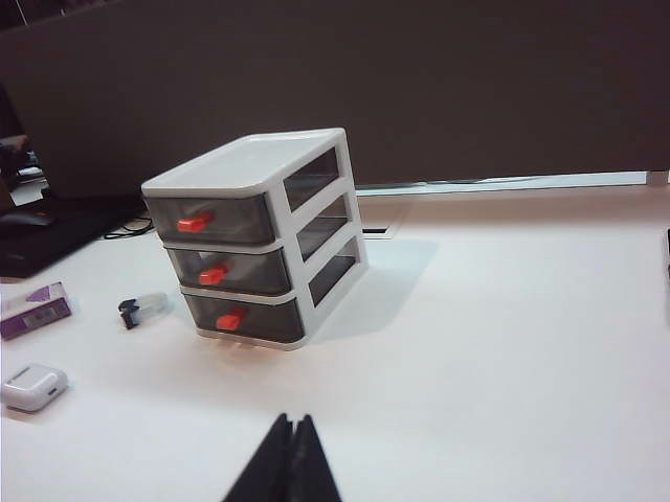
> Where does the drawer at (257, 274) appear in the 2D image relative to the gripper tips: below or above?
The drawer at (257, 274) appears above the gripper tips in the 2D image.
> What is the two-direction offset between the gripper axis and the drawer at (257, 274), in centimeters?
Move 6.8 cm to the left and 14.6 cm down.
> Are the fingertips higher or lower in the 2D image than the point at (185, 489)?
The fingertips are higher in the 2D image.
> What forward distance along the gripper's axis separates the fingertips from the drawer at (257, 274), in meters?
The drawer at (257, 274): 0.268 m.
